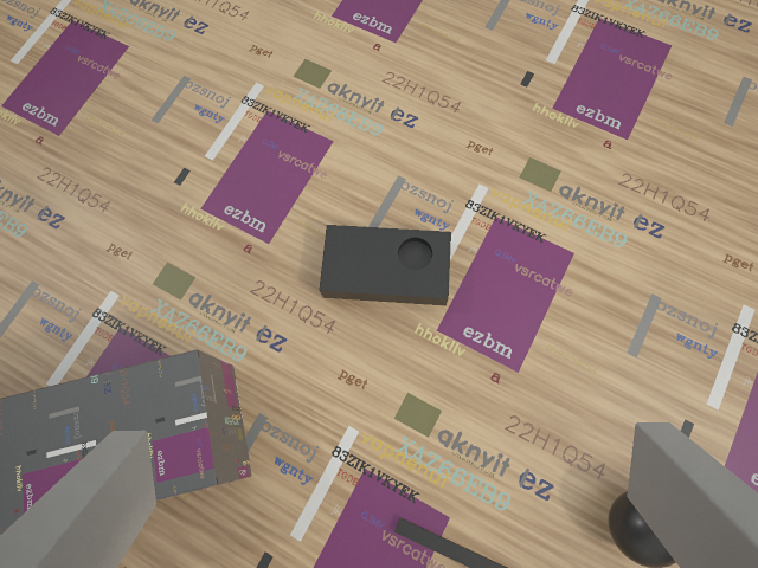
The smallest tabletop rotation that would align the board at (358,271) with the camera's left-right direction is 4°.
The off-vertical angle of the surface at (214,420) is 0°.
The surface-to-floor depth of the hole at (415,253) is 7 millimeters.
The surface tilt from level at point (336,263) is 0°.
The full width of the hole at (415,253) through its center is 22 millimeters.
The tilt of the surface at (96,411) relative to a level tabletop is 0°.
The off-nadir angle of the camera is 17°.
